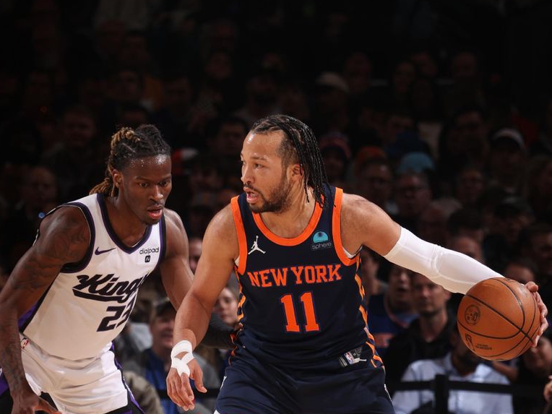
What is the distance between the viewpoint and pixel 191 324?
660 centimetres

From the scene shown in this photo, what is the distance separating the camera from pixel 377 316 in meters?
11.3

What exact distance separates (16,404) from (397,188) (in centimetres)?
724

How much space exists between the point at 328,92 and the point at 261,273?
9740mm

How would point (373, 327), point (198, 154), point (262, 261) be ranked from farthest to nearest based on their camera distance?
point (198, 154)
point (373, 327)
point (262, 261)

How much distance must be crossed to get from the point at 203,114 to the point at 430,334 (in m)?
5.93

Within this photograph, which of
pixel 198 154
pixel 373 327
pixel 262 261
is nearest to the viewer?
pixel 262 261

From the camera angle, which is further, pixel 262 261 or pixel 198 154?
pixel 198 154

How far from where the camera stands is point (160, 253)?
780 cm

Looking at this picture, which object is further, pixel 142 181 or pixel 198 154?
pixel 198 154

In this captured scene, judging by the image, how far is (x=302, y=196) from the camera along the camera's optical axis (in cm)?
684

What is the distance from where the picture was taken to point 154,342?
10.6 m

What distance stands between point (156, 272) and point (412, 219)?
213 centimetres

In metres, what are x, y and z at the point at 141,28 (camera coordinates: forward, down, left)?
(18.57, -1.89, 1.43)

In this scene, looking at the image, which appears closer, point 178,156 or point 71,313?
point 71,313

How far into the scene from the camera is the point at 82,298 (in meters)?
7.50

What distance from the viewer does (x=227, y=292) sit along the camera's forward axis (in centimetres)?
1090

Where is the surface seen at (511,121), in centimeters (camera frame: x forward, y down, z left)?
(1577, -77, -212)

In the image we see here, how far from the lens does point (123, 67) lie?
17.2 meters

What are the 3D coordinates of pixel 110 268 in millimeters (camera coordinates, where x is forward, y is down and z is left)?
(7467, 262, 705)

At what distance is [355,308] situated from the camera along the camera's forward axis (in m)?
6.75

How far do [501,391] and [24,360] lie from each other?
2.88 meters

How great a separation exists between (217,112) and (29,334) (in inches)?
347
